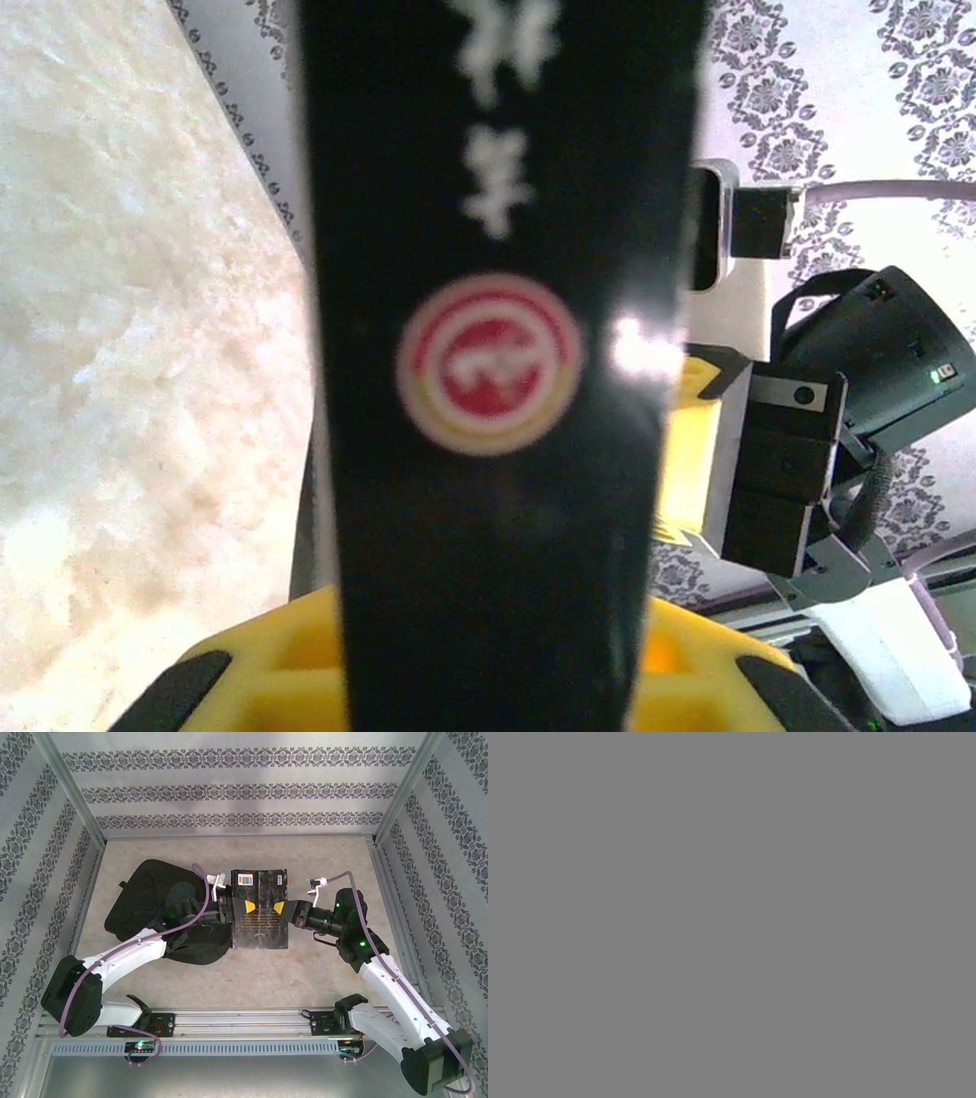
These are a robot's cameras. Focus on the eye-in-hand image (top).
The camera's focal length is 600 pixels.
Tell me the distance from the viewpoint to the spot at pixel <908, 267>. 58.9 centimeters
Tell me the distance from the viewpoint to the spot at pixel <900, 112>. 54.9 centimeters
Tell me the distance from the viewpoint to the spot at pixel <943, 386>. 23.5 centimeters
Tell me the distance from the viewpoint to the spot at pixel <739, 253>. 20.1 centimeters
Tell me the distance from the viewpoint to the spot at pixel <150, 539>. 34.2 centimeters
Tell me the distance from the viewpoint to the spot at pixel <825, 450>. 18.4 centimeters
